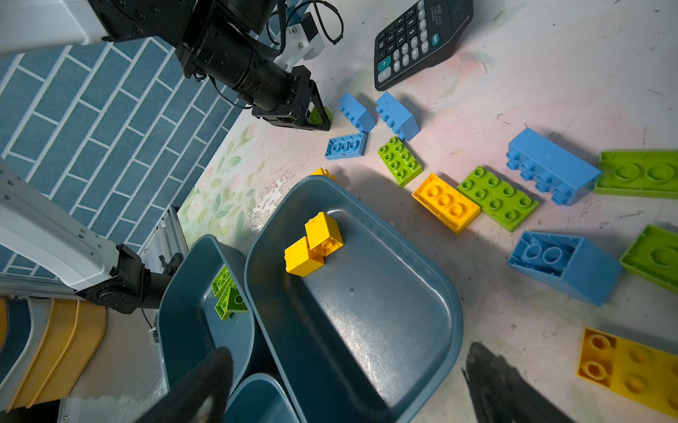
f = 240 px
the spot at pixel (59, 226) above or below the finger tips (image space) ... above
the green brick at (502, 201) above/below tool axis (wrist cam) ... up: 0.3 centimeters
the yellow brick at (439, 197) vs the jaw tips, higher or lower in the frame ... higher
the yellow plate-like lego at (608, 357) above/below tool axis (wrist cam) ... down: 5.5 centimeters
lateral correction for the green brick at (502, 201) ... right
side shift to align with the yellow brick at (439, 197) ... right: 10.4 centimeters
